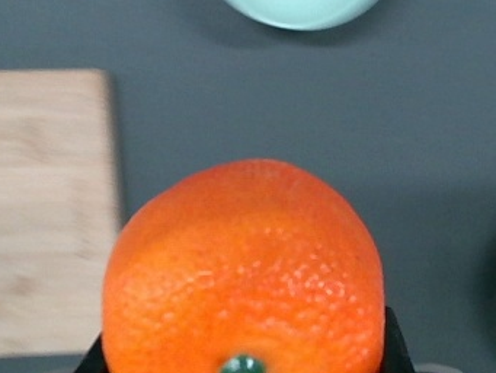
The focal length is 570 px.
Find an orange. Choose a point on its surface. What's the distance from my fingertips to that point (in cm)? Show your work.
Where the fingertips would meet: pixel (255, 358), depth ≈ 16.4 cm
Orange: pixel (243, 290), depth ≈ 11.3 cm
Forward = object depth - fingertip depth = 11.3 - 16.4 = -5.1 cm
Right of the fingertips ≈ 0.1 cm
Down from the fingertips ≈ -3.3 cm
Total distance = √(forward² + right² + down²) = √((-5.1)² + 0.1² + (-3.3)²) = 6.1 cm
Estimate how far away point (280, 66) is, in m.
0.450
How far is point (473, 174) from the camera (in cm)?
47.7
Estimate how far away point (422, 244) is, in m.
0.487
